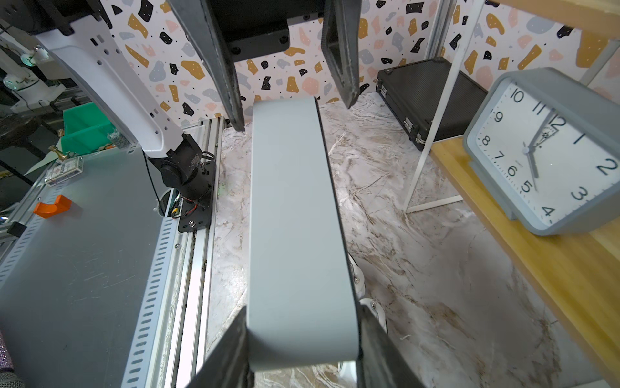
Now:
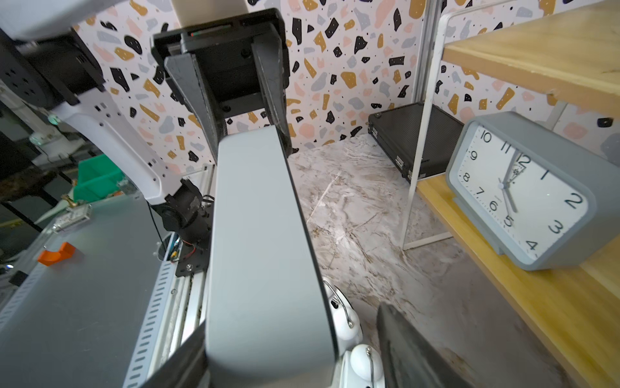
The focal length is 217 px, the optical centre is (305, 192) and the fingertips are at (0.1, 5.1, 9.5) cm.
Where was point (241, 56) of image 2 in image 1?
out of view
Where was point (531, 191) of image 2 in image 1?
[558, 156]
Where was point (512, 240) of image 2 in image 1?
[527, 206]
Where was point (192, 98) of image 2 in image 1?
[198, 35]
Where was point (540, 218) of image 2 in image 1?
[563, 184]
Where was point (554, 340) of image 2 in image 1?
[557, 300]
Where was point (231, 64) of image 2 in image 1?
out of view
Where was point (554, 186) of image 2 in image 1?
[588, 150]
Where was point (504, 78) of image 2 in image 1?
[565, 23]
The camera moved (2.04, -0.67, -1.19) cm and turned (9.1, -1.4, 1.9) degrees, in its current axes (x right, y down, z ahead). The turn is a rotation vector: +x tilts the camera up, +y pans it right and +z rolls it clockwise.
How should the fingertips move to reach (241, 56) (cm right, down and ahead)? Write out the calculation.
Match in image 1: out of view, so can't triangulate
Depth by eye ≈ 16.8 cm
Right of the camera ≈ -5.0 cm
Down from the camera ≈ -9.9 cm
Offset = (right, down, depth) - fingertips = (-5.0, -9.9, 16.8) - (0.1, 5.1, 9.5) = (-5.1, -15.0, 7.3) cm
Between the fingers? no
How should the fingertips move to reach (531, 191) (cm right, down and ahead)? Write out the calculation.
Match in image 1: (558, 156)
Lens distortion: small
Without the rotation = (558, 156) rotated by (-9.1, 1.4, -1.9) degrees = (566, 182)
Disparity in x = 566 - 531 = 35 px
Pixels from centre = 566 - 305 = 261 px
Depth = (focal length * move right - pixels from centre * move ahead) / disparity = (217 * 2.04 - 261 * (-1.19)) / 35 = (442.68 - (-310.59)) / 35 = 753.27 / 35 = 21.5 cm
Right of the camera = (x - centre x) * depth / focal length = (531 - 305) * 21.5 / 217 = 22.4 cm
Down from the camera = (y - centre y) * depth / focal length = (191 - 192) * 21.5 / 217 = -0.1 cm
Offset = (right, down, depth) - fingertips = (22.4, -0.1, 21.5) - (0.1, 5.1, 9.5) = (22.3, -5.2, 12.0) cm
Between the fingers? no
